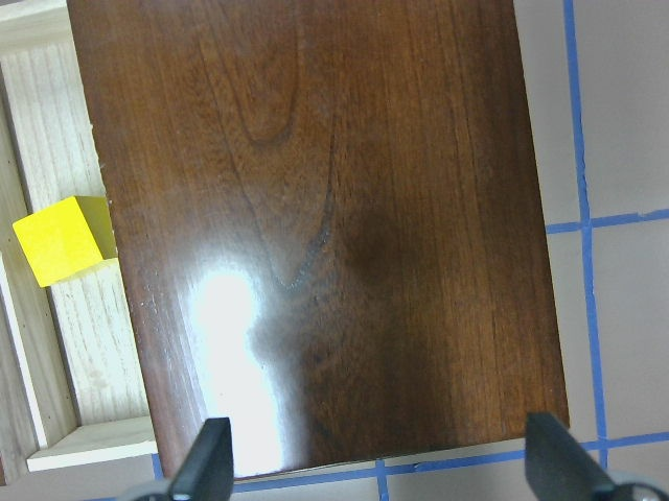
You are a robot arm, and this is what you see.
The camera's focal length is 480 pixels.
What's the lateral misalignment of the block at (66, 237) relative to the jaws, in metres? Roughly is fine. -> left: 0.21
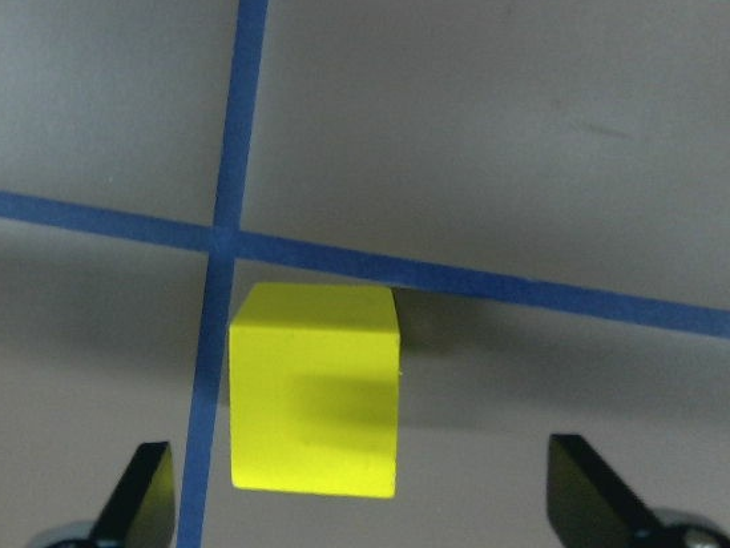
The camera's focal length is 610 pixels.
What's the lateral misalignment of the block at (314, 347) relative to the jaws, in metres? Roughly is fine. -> left: 0.01
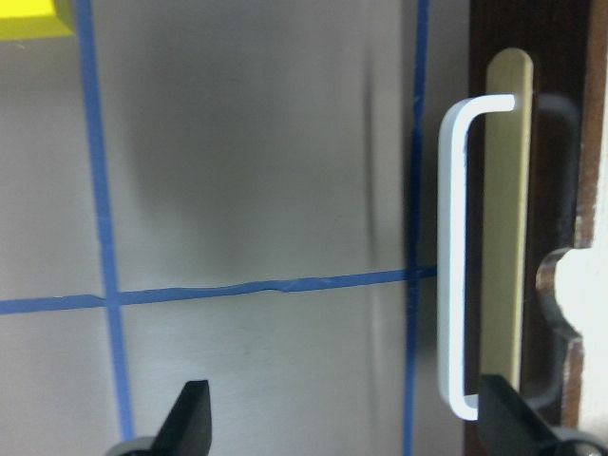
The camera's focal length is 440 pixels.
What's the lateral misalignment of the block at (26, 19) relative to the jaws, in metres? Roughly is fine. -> left: 0.17
